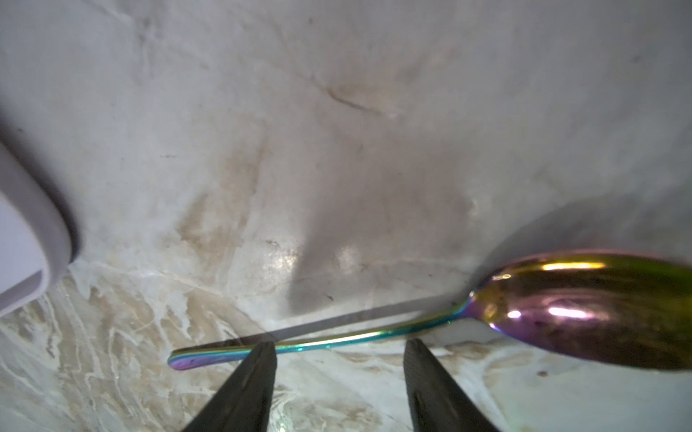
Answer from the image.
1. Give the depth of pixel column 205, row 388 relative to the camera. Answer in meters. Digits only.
0.144
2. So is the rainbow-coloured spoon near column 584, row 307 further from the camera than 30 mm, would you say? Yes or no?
Yes.
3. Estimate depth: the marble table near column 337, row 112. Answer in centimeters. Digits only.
6.9
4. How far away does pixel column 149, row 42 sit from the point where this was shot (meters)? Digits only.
0.070
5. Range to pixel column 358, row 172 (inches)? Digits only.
2.9
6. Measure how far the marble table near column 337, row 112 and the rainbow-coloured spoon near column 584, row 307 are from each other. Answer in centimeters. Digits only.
8.2
